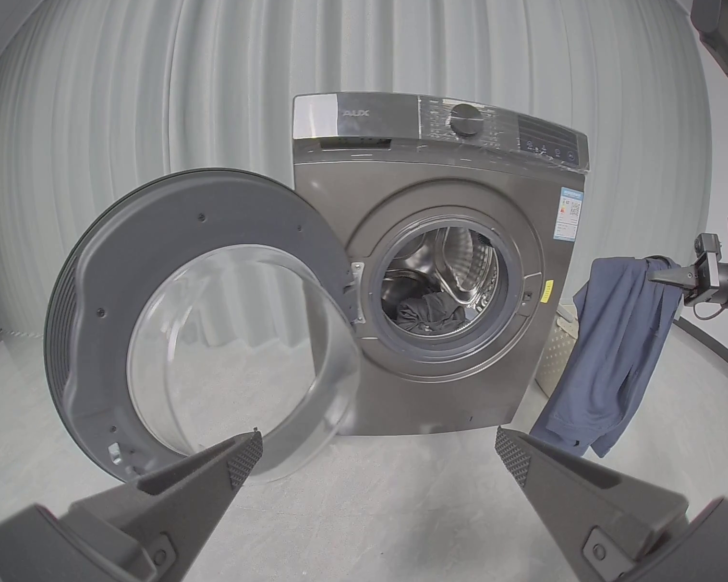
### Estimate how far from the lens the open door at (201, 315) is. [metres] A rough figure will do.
0.22 m

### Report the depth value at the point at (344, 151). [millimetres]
397 mm

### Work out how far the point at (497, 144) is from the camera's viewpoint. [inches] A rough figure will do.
15 in

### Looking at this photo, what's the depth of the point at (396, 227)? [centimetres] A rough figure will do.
46 cm

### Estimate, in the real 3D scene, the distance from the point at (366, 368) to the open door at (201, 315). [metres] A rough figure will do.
0.41 m

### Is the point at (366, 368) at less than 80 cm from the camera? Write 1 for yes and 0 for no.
1

